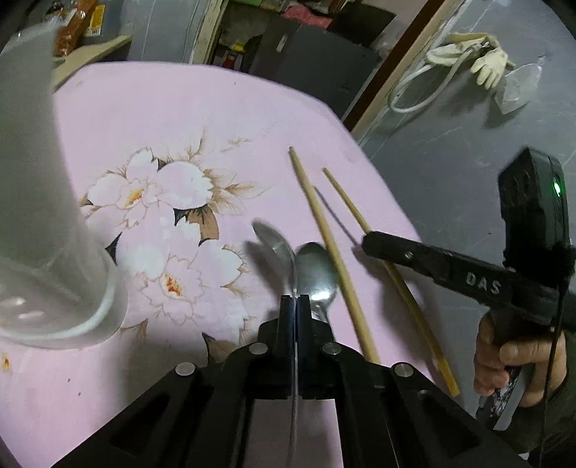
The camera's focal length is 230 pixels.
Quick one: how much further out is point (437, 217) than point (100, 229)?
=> 593 millimeters.
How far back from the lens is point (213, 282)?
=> 134 millimeters.
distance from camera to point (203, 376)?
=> 66 millimeters.
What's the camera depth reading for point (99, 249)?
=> 88 millimeters.
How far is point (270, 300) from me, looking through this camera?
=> 143 millimeters.
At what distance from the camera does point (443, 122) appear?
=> 652 millimeters.
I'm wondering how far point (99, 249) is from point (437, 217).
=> 887 millimeters.
